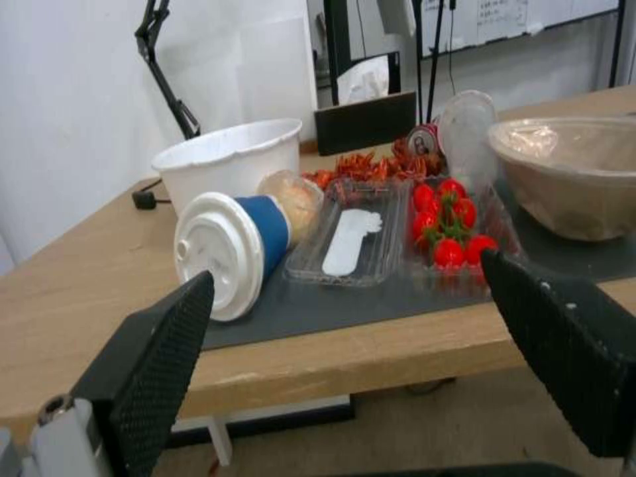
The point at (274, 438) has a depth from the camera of 109cm.
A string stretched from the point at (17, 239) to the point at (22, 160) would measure 18cm.
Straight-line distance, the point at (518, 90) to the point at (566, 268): 315cm.
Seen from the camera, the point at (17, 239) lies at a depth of 89cm.
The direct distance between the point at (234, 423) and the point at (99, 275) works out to 81cm.
